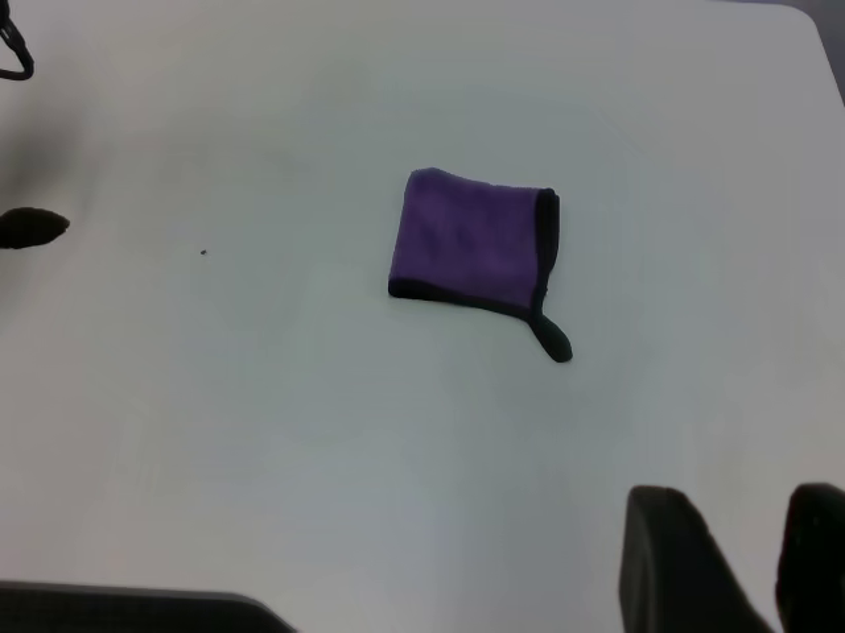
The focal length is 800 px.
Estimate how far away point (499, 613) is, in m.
0.449
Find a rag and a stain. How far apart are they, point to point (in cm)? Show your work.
Rag: at (469, 241), depth ≈ 58.4 cm
Stain: at (203, 252), depth ≈ 59.1 cm
Gap in the image plane ≈ 19.5 cm
Depth gap = 59.1 - 58.4 = 0.7 cm
Straight-line distance = √(gap in the image plane² + depth gap²) = √(19.5² + 0.7²) = 19.5 cm
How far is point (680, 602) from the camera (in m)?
0.091
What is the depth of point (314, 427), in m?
0.511
